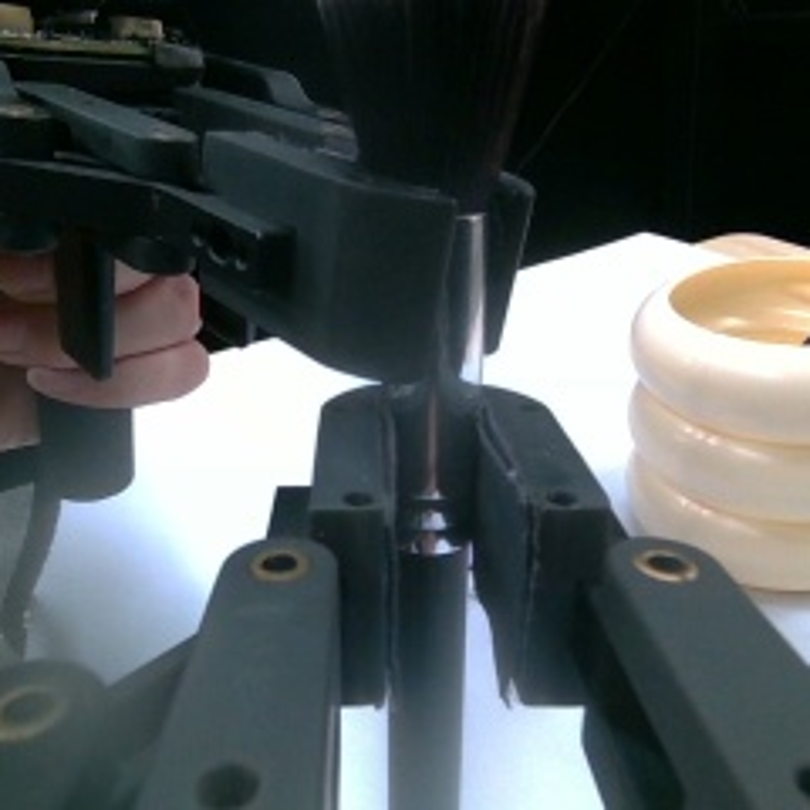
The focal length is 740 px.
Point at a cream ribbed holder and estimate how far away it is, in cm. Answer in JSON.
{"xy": [784, 430], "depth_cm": 22.9}
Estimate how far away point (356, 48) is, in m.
0.072
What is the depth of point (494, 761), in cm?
22.8
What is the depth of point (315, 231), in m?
0.088
